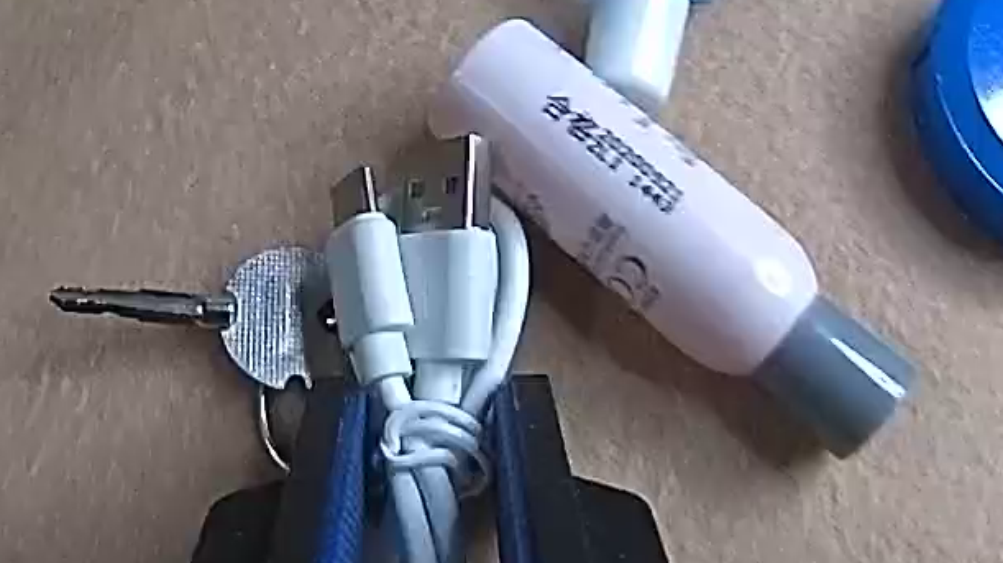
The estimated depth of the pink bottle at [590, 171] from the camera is 123 mm.
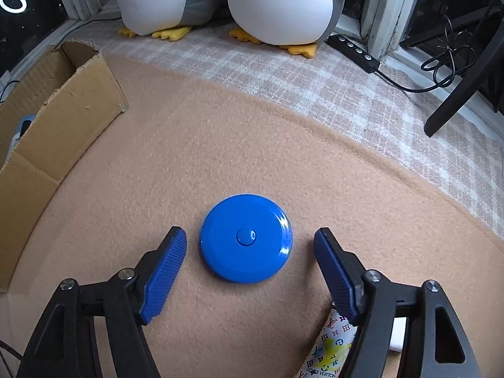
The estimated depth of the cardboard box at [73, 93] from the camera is 120 mm.
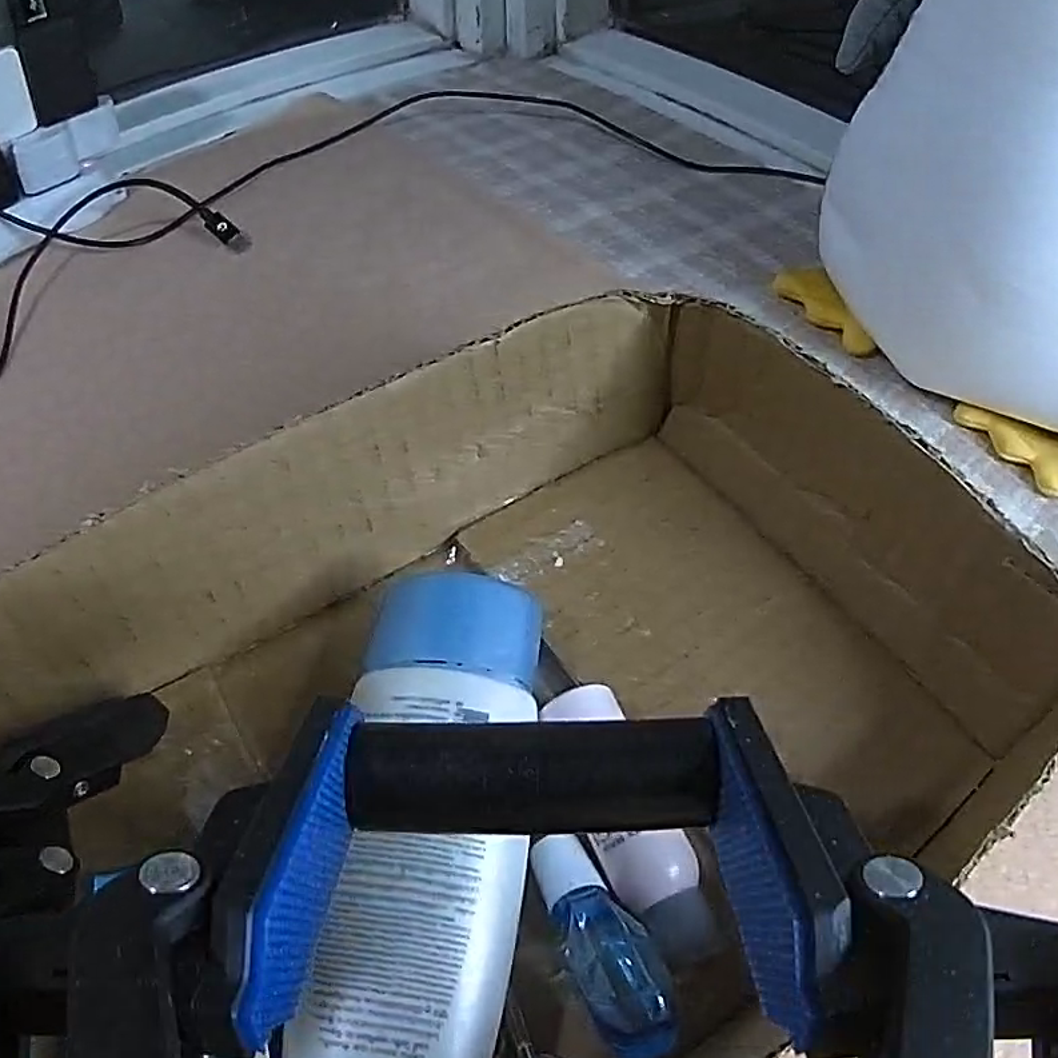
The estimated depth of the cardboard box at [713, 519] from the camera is 250 mm.
